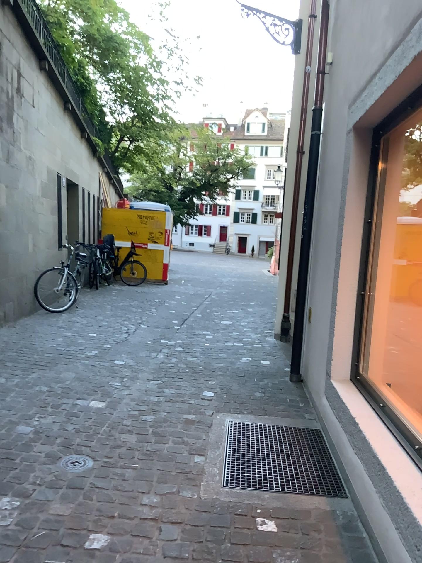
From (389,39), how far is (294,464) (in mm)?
2299

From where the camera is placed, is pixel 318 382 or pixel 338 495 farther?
pixel 318 382

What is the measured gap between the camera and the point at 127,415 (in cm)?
328

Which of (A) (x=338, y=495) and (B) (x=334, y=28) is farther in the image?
(B) (x=334, y=28)

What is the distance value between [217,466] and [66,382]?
1734mm

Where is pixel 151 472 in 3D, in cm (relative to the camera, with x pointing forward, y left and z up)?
(251, 31, -106)

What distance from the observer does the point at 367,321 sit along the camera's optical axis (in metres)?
3.16

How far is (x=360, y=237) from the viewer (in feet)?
10.3

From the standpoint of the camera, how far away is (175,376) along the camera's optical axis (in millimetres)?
4348

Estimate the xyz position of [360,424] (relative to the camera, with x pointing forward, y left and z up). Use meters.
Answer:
(2.37, -0.76, -0.75)

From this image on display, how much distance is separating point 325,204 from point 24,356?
3.09 meters

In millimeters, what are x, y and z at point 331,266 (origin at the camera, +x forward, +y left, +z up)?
(3529, -916, 69)

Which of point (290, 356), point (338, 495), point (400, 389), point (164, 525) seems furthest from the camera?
point (290, 356)

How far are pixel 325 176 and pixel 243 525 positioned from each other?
284cm

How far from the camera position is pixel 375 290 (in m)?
3.16

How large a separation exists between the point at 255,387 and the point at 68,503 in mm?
2241

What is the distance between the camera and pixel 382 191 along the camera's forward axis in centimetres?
307

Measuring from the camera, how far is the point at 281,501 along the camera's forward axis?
2.32 m

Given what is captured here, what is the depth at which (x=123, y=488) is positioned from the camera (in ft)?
7.69

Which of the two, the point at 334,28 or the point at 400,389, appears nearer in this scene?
the point at 400,389

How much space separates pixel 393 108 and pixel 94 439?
2.61 meters

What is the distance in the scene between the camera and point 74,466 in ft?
8.25

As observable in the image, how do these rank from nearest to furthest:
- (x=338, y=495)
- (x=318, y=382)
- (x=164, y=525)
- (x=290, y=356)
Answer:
(x=164, y=525), (x=338, y=495), (x=318, y=382), (x=290, y=356)
